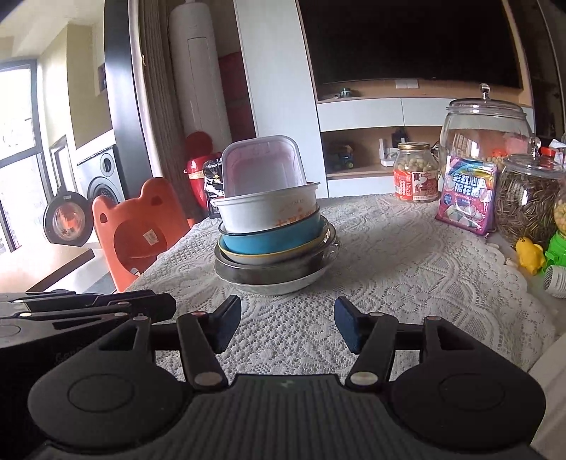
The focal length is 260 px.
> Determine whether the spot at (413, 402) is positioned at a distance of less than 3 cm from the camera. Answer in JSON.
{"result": false}
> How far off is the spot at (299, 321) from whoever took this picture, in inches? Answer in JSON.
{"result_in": 11.7}
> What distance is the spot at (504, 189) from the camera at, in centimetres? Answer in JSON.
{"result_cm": 33.0}
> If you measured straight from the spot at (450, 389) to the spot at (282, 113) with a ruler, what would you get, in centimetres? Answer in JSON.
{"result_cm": 187.7}
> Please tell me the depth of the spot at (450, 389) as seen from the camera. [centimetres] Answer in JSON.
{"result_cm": 4.6}
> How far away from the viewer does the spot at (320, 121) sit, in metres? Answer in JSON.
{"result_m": 1.660}
